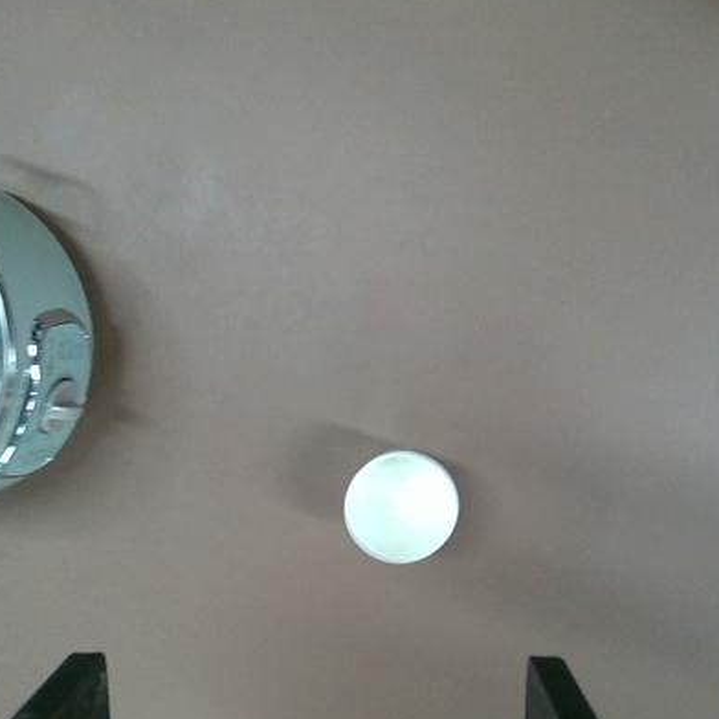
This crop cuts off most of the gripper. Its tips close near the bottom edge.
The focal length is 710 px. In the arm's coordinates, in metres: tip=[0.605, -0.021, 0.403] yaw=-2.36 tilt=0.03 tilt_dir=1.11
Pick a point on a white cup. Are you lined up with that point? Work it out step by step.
White cup: pixel (402, 496)
Where the gripper would land: (362, 469)
Error right in the picture ≈ 0.027 m
Error up in the picture ≈ -0.020 m
Picture right, in the arm's axes = (cos(yaw), sin(yaw)) = (cos(-2.36), sin(-2.36)) = (-0.710, -0.704)
Picture up, in the arm's axes = (-sin(yaw), cos(yaw)) = (0.704, -0.710)
Move = error right × picture right + error up × picture up = 0.027 × (-0.710, -0.704) + (-0.020) × (0.704, -0.710) = (-0.033, -0.005) m
Target = tip + move = (0.605, -0.021) + (-0.033, -0.005) = (0.572, -0.026) m
Distance to move = √((-0.033)² + (-0.005)²) = 0.033 m
Lined up (within 0.02 m)? 0.033 ≥ 0.02, so no
